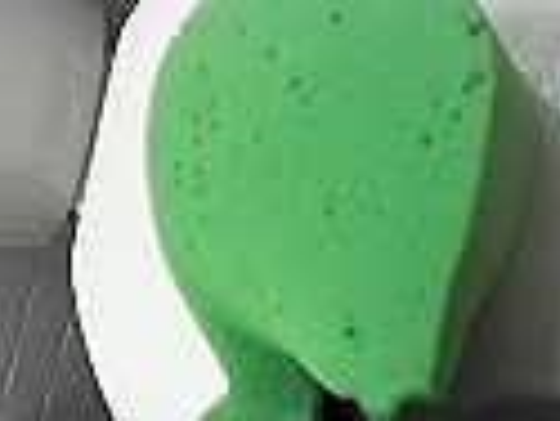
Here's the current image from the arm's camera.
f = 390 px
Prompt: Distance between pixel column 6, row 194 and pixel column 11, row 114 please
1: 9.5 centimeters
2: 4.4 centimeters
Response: 1: 9.5 centimeters

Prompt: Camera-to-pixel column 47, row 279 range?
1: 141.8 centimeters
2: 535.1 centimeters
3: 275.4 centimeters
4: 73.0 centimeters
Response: 4: 73.0 centimeters

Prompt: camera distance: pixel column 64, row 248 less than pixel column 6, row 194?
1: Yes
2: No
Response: 2: No

